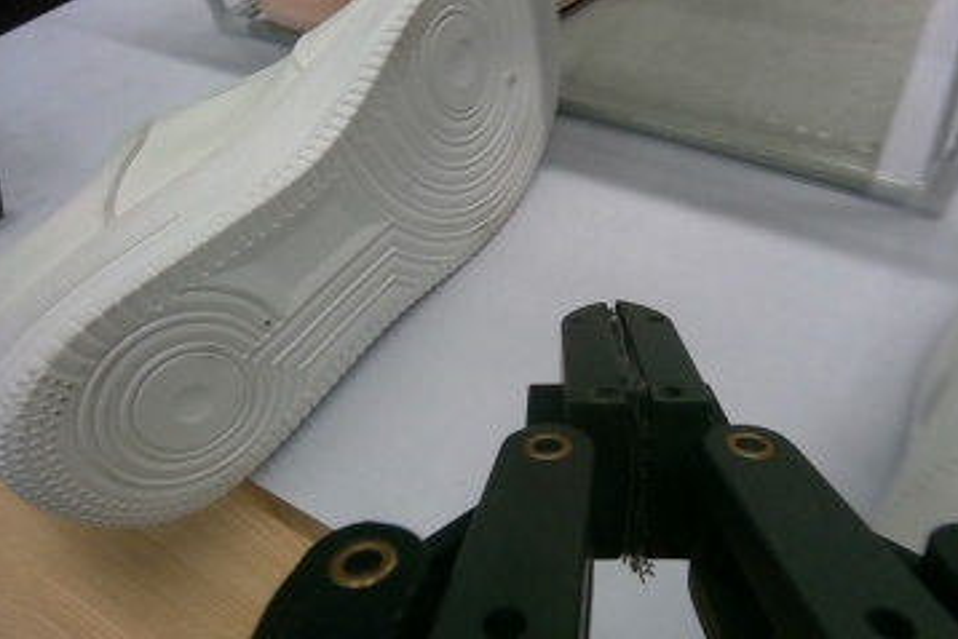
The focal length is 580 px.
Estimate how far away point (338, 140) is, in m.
0.188
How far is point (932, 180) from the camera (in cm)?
25.6
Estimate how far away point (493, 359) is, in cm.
23.5
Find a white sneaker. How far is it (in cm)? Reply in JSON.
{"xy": [284, 209], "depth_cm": 18.1}
